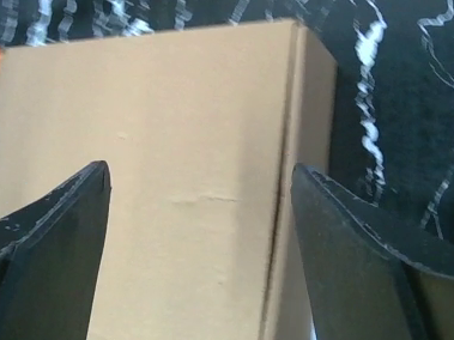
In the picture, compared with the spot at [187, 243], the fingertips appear higher.
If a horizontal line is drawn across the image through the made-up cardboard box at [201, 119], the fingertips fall below it.
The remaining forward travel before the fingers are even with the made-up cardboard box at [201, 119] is 84 millimetres.
